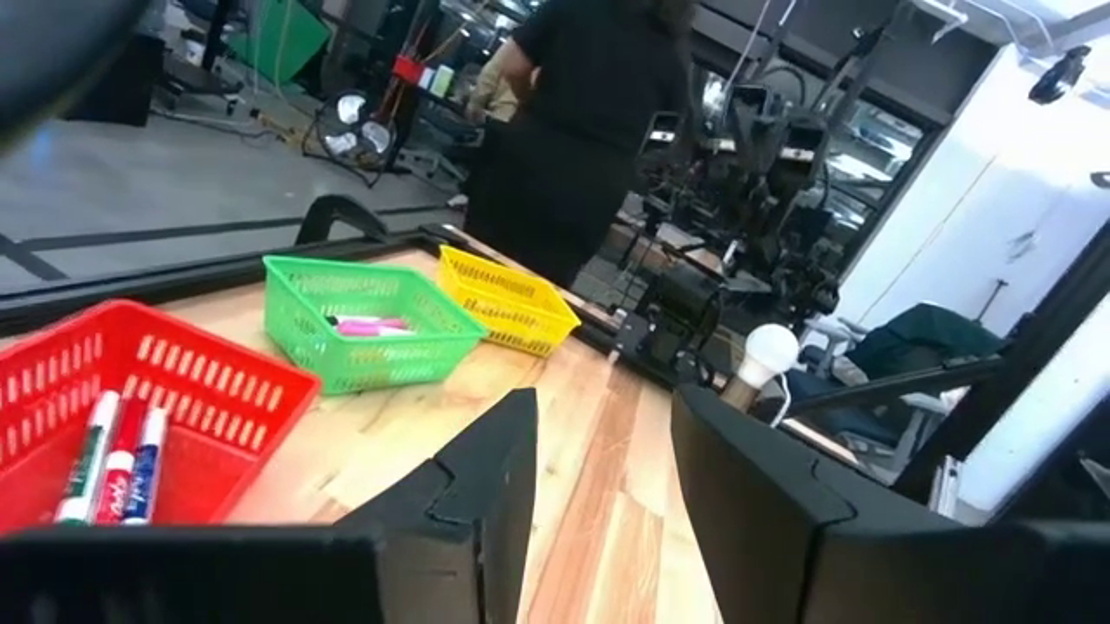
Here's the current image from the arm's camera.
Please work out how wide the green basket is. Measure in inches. roughly 6.5 in
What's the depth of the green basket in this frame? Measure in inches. roughly 18.9 in
